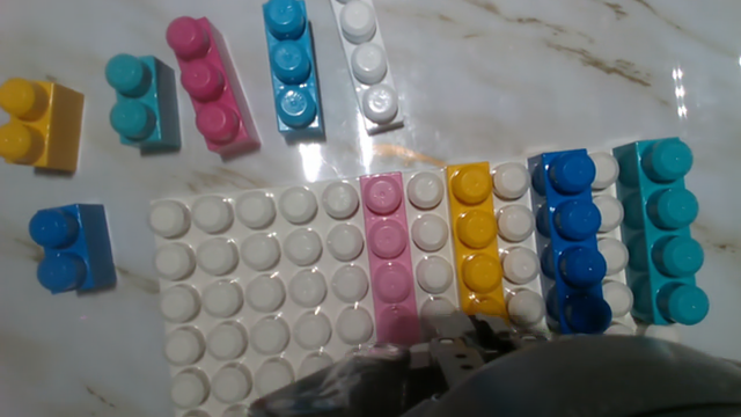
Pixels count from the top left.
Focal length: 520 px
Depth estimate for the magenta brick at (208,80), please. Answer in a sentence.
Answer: From the viewpoint of this photo, the magenta brick at (208,80) is 366 millimetres away.
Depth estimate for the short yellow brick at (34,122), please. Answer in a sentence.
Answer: From the viewpoint of this photo, the short yellow brick at (34,122) is 386 millimetres away.
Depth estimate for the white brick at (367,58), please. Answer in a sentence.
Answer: From the viewpoint of this photo, the white brick at (367,58) is 386 millimetres away.
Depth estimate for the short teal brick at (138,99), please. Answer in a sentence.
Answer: From the viewpoint of this photo, the short teal brick at (138,99) is 384 millimetres away.
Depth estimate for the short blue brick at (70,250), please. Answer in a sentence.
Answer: From the viewpoint of this photo, the short blue brick at (70,250) is 382 millimetres away.
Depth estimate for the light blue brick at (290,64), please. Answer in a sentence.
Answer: From the viewpoint of this photo, the light blue brick at (290,64) is 366 millimetres away.
